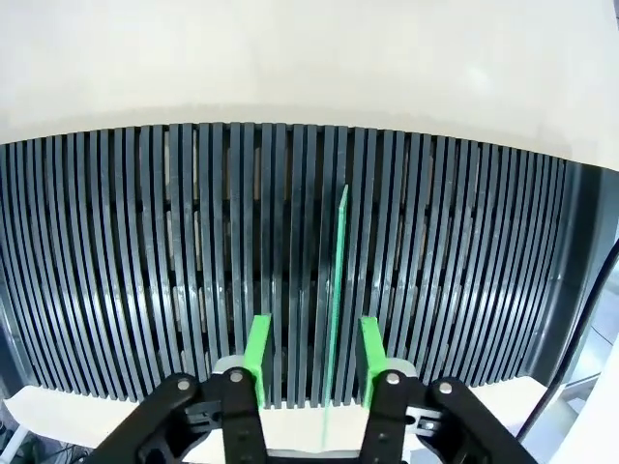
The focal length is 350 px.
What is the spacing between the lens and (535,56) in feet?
0.619

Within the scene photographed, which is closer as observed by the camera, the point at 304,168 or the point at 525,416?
the point at 304,168

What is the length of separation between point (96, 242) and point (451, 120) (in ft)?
0.736

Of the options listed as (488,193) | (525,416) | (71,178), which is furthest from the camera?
(525,416)

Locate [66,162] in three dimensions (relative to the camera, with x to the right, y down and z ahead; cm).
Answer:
(-13.7, -4.5, 16.0)

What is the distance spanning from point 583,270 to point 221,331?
25.0 centimetres

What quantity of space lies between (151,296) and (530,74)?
0.293 m

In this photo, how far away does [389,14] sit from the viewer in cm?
17.4

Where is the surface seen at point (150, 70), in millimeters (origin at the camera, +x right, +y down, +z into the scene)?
(-91, -99, 168)

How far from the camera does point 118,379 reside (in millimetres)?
197

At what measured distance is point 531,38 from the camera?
7.25 inches

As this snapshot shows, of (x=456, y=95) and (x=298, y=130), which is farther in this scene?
(x=456, y=95)

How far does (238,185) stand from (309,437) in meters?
0.206

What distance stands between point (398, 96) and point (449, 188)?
0.063m

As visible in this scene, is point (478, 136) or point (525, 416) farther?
point (525, 416)

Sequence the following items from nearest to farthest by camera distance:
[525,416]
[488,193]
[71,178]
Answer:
[71,178], [488,193], [525,416]

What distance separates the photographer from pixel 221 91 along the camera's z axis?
17.8 centimetres

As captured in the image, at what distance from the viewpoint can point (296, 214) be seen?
180 millimetres

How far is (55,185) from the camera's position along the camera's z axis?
162mm

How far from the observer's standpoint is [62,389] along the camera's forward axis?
7.74 inches

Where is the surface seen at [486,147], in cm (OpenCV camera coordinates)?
(10.6, -5.6, 18.2)

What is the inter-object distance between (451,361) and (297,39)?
229 mm

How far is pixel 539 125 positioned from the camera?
20.4 centimetres
